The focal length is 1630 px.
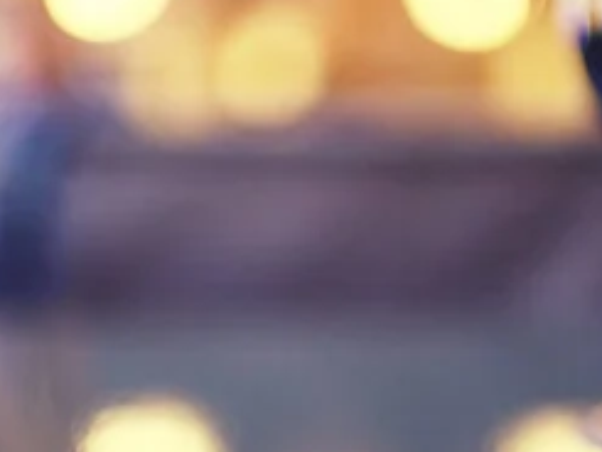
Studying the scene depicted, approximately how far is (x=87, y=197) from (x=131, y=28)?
431 centimetres

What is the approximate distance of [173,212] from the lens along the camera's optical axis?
10.2 ft

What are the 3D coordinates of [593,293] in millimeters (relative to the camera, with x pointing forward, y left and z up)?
(2480, -449, -104)

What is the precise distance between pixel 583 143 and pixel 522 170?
0.31 meters

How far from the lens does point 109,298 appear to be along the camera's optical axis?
305cm

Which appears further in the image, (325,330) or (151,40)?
(151,40)

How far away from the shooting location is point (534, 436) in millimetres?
593

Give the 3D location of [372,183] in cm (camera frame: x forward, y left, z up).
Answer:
(313, -14, 8)

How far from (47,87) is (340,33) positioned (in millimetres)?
1820

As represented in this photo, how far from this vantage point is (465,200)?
10.4ft

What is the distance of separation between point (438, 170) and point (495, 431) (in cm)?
268

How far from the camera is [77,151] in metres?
3.25

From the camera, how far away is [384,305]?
2.44m

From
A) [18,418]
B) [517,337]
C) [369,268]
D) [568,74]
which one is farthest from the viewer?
[568,74]

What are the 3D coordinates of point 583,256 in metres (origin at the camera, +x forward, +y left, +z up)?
(2.92, -0.51, -0.06)

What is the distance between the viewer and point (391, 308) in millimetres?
2387

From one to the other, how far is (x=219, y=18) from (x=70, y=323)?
6.30 meters

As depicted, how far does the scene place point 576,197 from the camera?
10.7ft

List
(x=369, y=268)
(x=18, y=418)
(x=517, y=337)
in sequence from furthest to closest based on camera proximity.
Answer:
(x=369, y=268)
(x=517, y=337)
(x=18, y=418)

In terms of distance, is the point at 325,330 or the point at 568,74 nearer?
the point at 325,330

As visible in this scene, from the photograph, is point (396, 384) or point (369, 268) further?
point (369, 268)

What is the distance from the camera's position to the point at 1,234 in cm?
237

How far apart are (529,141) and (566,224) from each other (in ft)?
1.29
